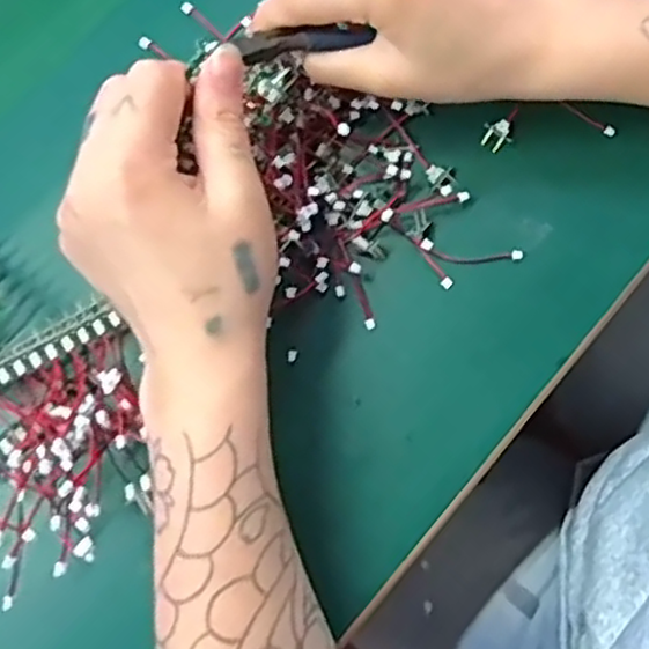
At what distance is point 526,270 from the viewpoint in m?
0.353

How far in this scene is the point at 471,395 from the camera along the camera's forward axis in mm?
361

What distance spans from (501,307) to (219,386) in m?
0.137

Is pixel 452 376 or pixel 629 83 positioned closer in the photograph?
pixel 629 83

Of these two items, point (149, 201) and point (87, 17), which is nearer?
point (149, 201)

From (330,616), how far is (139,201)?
0.192 m

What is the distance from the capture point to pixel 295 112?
1.161 feet

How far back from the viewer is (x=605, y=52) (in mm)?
296

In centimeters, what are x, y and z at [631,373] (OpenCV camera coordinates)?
(20.7, 3.3, 48.9)

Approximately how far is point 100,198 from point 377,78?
119 millimetres

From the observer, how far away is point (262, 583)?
310 millimetres

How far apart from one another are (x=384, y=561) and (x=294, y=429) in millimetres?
71

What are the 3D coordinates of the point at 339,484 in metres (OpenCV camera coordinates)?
(0.010, 0.070, 0.361)

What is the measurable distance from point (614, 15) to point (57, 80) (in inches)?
25.62

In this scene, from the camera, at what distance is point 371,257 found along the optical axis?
0.367 meters

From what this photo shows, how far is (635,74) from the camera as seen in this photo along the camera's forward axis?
302mm

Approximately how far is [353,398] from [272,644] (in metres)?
0.105

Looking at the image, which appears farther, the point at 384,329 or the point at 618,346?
the point at 618,346

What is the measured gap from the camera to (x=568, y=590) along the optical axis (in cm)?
46.1

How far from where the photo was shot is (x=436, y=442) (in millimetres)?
362

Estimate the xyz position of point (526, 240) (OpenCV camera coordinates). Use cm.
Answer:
(9.9, -4.1, 35.3)

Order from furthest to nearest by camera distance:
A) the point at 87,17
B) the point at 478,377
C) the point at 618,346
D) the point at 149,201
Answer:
the point at 87,17
the point at 618,346
the point at 478,377
the point at 149,201

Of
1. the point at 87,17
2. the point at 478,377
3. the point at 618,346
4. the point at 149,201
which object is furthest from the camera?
the point at 87,17
